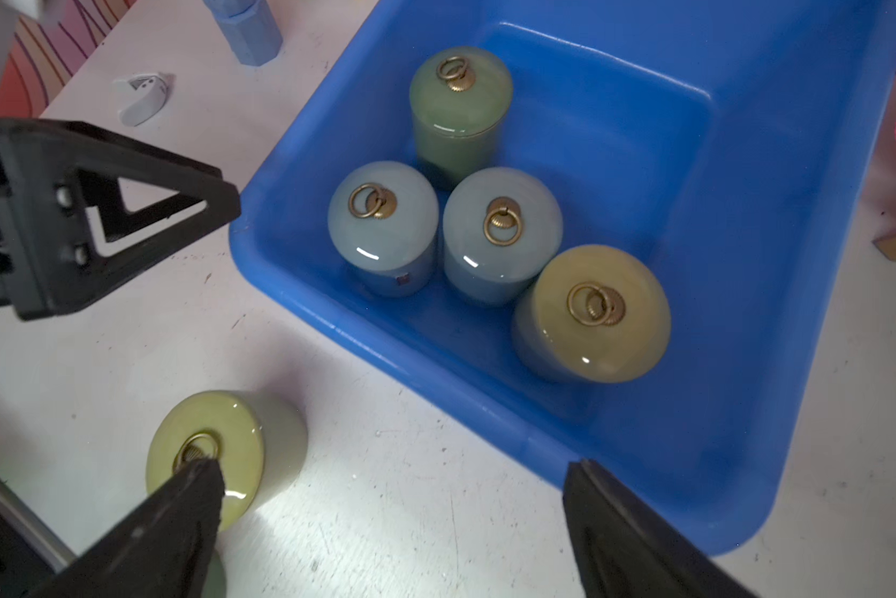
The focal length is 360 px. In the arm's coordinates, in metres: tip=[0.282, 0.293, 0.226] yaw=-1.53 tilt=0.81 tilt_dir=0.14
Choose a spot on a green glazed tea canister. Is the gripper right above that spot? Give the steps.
Green glazed tea canister: pixel (461, 87)
Going straight down, the gripper lands at: (427, 435)
Gap right in the picture ~ 0.033 m
Gap up in the picture ~ 0.236 m
Picture right, in the arm's axes = (cos(yaw), sin(yaw)) = (cos(-1.53), sin(-1.53)) = (0.041, -0.999)
Picture up, in the arm's axes = (-sin(yaw), cos(yaw)) = (0.999, 0.041)
Move = gap right * picture right + gap up * picture up = 0.033 * (0.041, -0.999) + 0.236 * (0.999, 0.041) = (0.237, -0.023) m
Goal = tip + move = (0.282, 0.293) + (0.237, -0.023) = (0.519, 0.270) m
Distance to move = sqrt(0.237**2 + (-0.023)**2) = 0.238 m
Lined up (within 0.02 m)? 0.238 >= 0.02, so no
